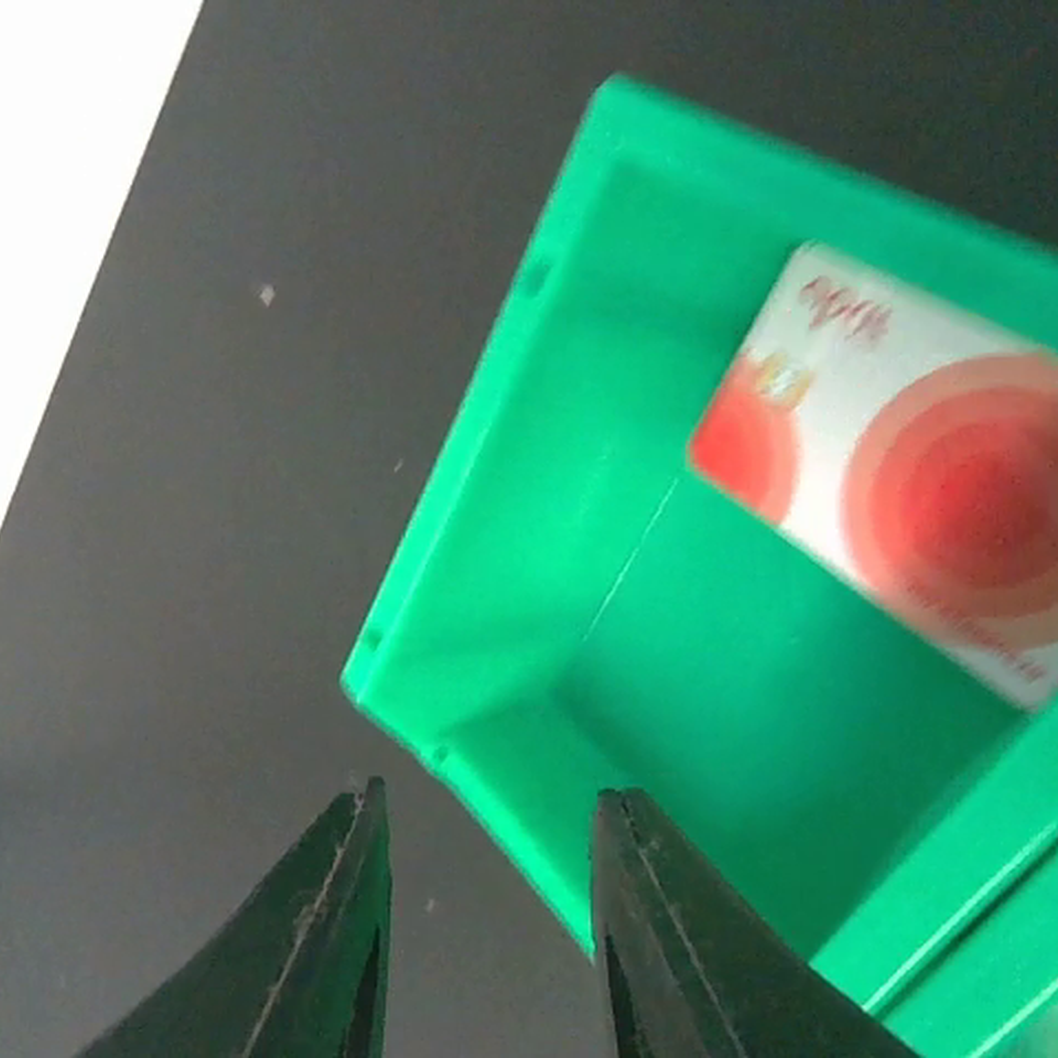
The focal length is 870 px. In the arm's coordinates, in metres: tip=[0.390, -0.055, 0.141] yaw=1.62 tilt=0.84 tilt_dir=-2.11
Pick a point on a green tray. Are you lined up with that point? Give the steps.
Green tray: at (589, 622)
Going straight down, the gripper lands at: (894, 668)
Error right in the picture ≈ -0.082 m
Error up in the picture ≈ 0.004 m
Picture right, in the arm's axes = (cos(yaw), sin(yaw)) = (cos(1.62), sin(1.62)) = (-0.049, 0.999)
Picture up, in the arm's axes = (-sin(yaw), cos(yaw)) = (-0.999, -0.049)
Move = error right × picture right + error up × picture up = -0.082 × (-0.049, 0.999) + 0.004 × (-0.999, -0.049) = (0.000, -0.082) m
Goal = tip + move = (0.390, -0.055) + (0.000, -0.082) = (0.390, -0.137) m
Distance to move = √(0.000² + (-0.082)²) = 0.082 m
Lined up (within 0.02 m)? 0.082 ≥ 0.02, so no
